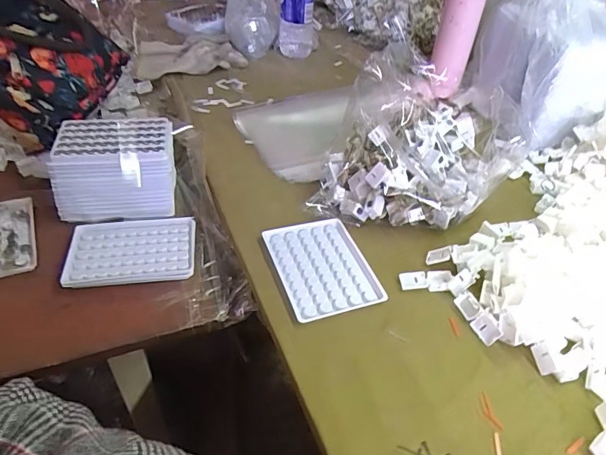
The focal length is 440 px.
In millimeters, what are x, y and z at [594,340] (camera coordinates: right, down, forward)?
(278, 108, 392)

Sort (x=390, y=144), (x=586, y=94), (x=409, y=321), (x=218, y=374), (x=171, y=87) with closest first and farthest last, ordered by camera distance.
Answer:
(x=409, y=321) → (x=390, y=144) → (x=586, y=94) → (x=171, y=87) → (x=218, y=374)

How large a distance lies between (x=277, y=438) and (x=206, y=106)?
2.319 feet

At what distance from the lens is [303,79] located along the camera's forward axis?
878 mm

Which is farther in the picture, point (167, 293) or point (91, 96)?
point (91, 96)

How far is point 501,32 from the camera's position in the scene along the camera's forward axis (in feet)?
2.292

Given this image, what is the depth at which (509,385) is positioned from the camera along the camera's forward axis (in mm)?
369

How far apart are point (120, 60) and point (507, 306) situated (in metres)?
0.701

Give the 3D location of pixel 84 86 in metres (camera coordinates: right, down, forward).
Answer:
(-0.305, -0.197, 0.664)

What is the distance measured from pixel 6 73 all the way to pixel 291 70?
0.457 metres

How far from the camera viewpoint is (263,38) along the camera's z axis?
88.0cm

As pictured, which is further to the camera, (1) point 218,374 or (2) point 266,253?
(1) point 218,374

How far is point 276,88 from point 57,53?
1.177ft

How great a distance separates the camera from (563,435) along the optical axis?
1.111ft

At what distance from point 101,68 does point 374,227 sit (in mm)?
501

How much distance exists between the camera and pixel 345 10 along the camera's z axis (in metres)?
0.986

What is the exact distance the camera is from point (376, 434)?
33.4 centimetres

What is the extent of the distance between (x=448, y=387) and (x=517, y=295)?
0.357ft

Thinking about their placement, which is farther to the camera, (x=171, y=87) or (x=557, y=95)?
(x=171, y=87)

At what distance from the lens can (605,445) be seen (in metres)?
0.321

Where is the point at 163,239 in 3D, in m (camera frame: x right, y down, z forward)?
(-0.158, 0.015, 0.527)

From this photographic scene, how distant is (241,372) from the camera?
1121mm

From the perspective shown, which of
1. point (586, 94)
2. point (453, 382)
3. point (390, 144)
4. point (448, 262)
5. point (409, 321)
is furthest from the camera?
point (586, 94)
